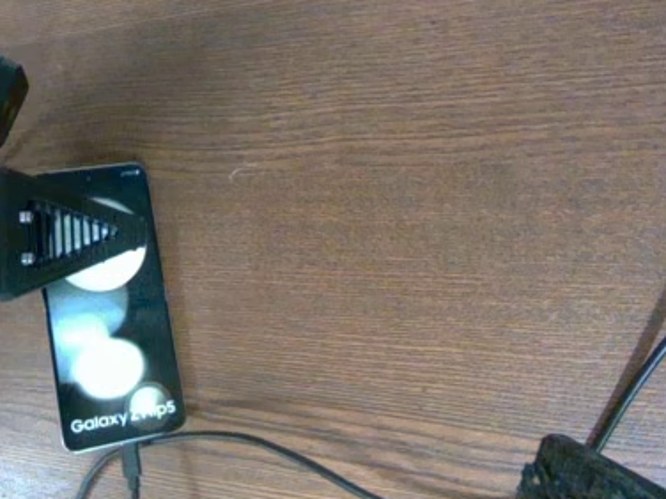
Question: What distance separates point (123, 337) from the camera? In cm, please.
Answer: 33.6 centimetres

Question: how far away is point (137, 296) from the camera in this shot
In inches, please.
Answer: 13.4 inches

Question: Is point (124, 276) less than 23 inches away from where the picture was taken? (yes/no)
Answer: yes

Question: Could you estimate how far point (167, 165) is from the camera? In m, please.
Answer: 0.358 metres

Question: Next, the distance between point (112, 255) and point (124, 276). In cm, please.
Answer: 2.4 centimetres

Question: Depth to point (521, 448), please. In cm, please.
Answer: 29.9 centimetres

